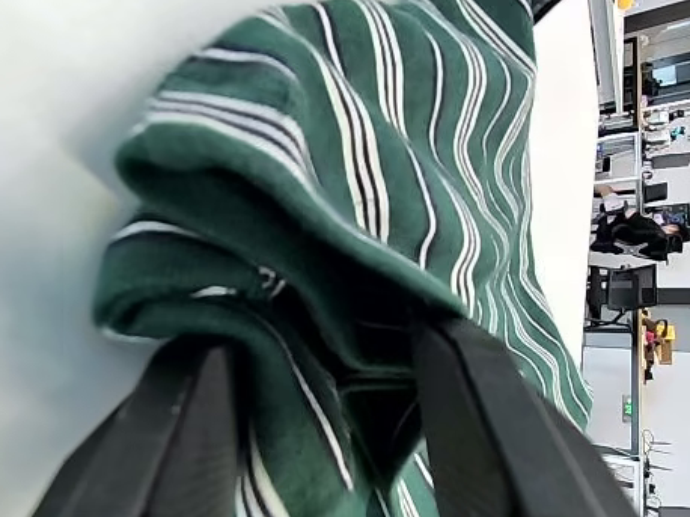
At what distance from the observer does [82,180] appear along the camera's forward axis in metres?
0.086

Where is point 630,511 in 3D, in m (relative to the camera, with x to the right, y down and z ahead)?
(0.034, 0.030, 0.054)

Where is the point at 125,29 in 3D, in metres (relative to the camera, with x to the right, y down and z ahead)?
(-0.044, -0.046, 0.094)

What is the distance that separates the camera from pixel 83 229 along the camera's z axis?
8.5cm

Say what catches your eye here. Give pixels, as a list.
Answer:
- thick folded layers (324,175)

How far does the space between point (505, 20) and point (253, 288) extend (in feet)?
0.575

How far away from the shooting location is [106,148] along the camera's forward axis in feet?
0.281

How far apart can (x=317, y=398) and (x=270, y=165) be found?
0.044 meters

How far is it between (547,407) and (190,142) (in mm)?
70

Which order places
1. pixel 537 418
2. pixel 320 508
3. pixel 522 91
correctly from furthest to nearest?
pixel 522 91 → pixel 320 508 → pixel 537 418

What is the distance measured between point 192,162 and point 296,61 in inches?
1.32

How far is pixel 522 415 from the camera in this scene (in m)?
0.063

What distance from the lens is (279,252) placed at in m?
0.083

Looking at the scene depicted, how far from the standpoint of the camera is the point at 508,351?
74 mm

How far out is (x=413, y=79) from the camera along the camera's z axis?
0.148m

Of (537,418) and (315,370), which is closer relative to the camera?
(537,418)

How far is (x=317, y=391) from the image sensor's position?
3.47 inches
